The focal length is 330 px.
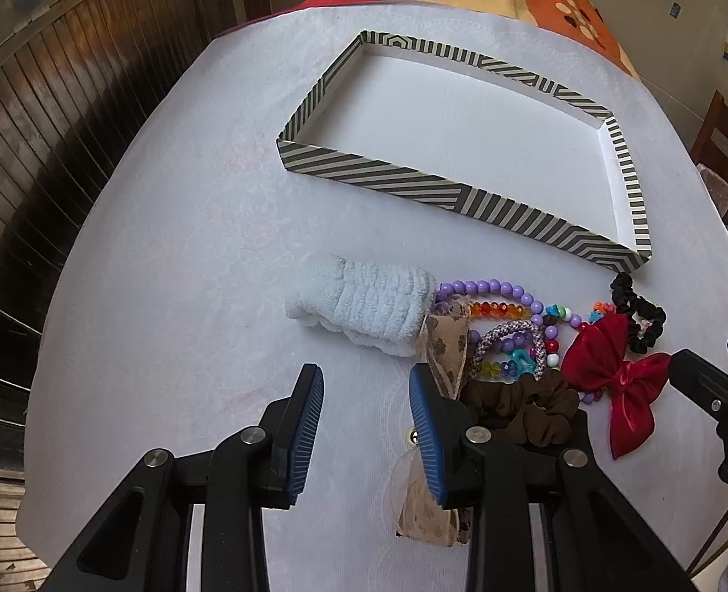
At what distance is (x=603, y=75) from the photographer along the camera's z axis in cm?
32.9

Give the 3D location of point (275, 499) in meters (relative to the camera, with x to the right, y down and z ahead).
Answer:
(-0.021, 0.048, 0.065)

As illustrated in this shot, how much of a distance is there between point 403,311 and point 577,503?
0.127 m

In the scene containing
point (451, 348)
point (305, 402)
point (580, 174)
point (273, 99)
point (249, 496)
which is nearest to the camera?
point (249, 496)

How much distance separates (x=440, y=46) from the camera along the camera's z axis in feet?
0.978

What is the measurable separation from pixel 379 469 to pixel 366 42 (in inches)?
17.14

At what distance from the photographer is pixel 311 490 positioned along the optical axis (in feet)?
0.546

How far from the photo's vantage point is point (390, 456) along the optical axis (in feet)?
0.578

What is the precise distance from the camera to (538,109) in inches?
12.35

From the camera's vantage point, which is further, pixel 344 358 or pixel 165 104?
pixel 165 104

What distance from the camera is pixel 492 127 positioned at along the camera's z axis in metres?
0.298

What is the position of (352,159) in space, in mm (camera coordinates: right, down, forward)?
(-9, -99, 225)

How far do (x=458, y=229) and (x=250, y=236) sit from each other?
6.20 inches

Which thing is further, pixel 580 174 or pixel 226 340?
pixel 580 174

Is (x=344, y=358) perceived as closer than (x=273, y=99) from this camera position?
Yes

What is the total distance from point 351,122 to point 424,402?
280mm

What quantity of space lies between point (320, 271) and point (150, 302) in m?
0.138

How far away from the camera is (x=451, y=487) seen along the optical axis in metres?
0.064

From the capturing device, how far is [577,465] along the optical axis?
0.060 metres

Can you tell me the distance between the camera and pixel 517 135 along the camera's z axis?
295mm

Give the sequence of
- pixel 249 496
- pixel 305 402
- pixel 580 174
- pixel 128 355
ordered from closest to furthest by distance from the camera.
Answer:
pixel 249 496 < pixel 305 402 < pixel 128 355 < pixel 580 174

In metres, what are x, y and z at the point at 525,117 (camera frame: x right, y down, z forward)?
(0.189, -0.207, 0.308)

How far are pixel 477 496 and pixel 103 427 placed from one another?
9.65 inches
